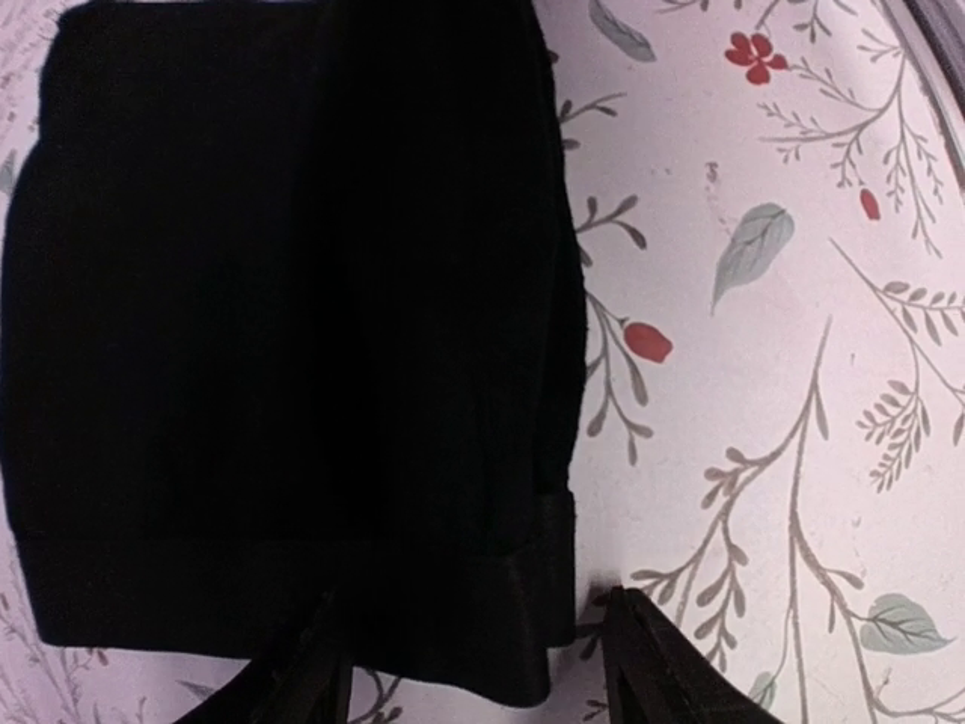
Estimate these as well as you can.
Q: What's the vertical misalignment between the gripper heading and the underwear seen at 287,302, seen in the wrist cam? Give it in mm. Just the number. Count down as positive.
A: -50
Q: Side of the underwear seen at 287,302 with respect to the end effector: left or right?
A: left
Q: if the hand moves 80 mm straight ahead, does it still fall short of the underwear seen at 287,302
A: No.
